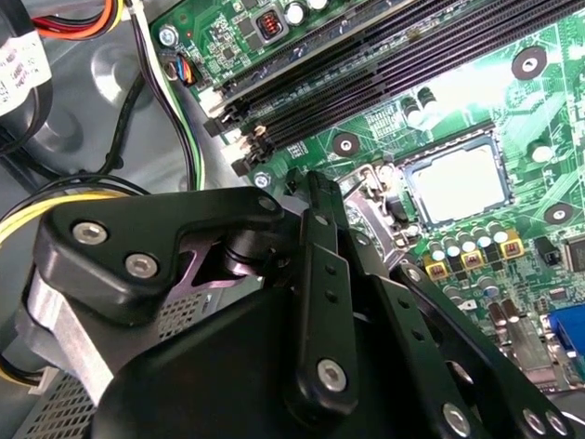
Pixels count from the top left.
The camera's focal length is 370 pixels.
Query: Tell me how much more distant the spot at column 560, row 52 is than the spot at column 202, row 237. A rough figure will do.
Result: 4 cm
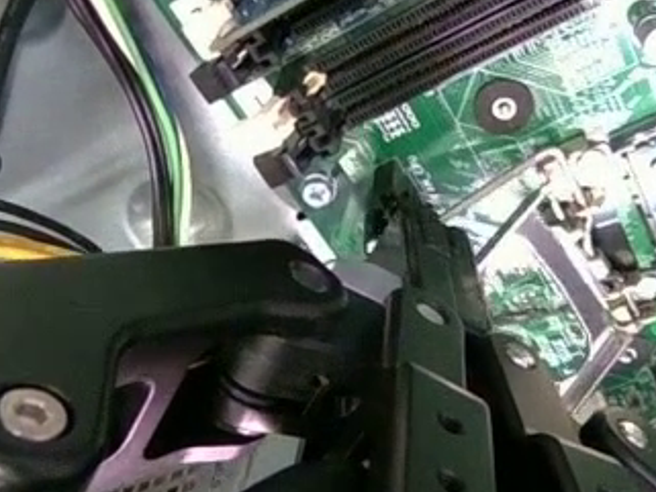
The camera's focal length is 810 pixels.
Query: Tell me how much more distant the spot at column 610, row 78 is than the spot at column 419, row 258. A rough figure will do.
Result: 2 cm
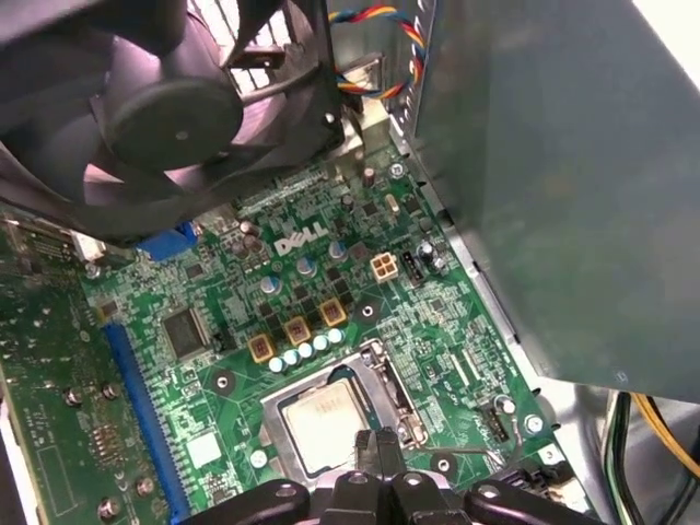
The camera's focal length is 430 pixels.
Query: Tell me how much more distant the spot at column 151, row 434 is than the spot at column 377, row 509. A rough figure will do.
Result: 9 cm
